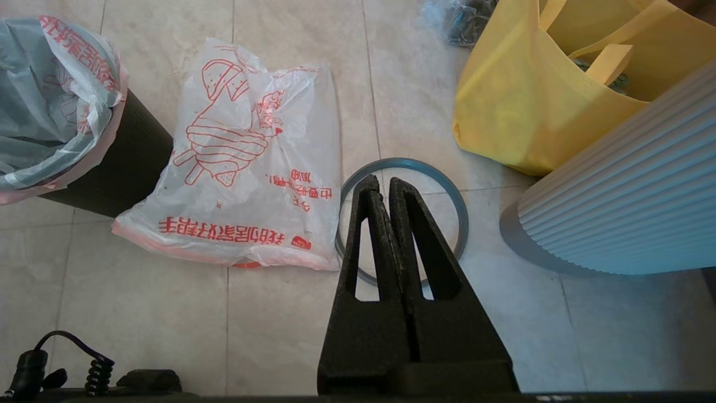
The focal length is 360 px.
What distance separates point <596, 146> from the camera?
Answer: 420 millimeters.
More than 200 millimeters between the camera and point <686, 191>? True or false?
Answer: True.
Which has the larger distance to the camera, the bin at <120, 173> or point <199, 305>?
Answer: Point <199, 305>.
Is point <512, 95> less than 290 millimeters away from where the picture was taken? True or false?
Answer: False.
What's the distance between the bin at <120, 173> and point <199, 305>?
Answer: 264 millimeters.
I'd like the distance from the camera to point <226, 191>.
Answer: 607 millimeters.
what is distance of point <490, 135> to the camera
Answer: 648 millimeters.
If you measured straight from point <686, 191> to point <226, 191> with a ruler, what would you get?
Answer: 599 millimeters.
